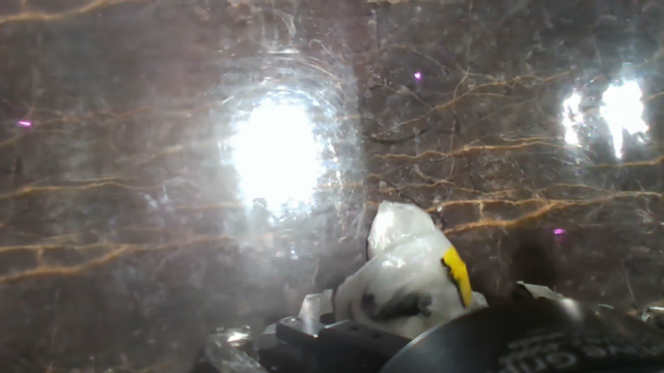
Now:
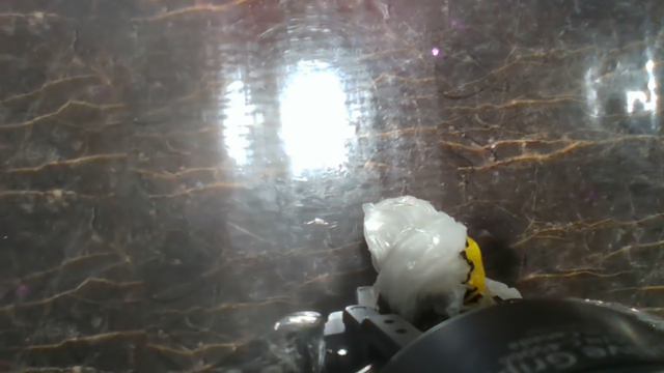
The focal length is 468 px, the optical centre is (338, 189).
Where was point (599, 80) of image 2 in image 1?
[580, 117]
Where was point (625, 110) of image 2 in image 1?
[615, 158]
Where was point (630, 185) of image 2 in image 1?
[626, 261]
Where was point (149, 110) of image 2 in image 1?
out of view
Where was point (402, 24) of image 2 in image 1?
[313, 41]
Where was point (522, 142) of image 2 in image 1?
[478, 203]
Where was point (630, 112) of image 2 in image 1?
[621, 161]
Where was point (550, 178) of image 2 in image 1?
[518, 252]
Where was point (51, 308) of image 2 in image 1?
out of view
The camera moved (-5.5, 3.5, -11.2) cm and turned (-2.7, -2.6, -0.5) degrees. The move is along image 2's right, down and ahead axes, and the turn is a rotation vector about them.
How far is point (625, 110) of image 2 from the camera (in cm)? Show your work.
In image 1: (615, 158)
Lens distortion: small
Corrected for the turn = (615, 158) rotated by (2.7, 2.6, 0.5) degrees = (646, 137)
Shift in y = 137 - 110 = 27 px
Pixels from centre = 137 - 189 = -52 px
Depth = (focal length × move down - pixels from centre × move ahead) / shift = (468 × 3.5 - (-52) × (-11.2)) / 27 = (1638 - 582.4) / 27 = 1055.6 / 27 = 39.1 cm
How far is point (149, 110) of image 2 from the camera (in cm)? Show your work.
In image 1: out of view, so can't triangulate
Depth ≈ 38.7 cm
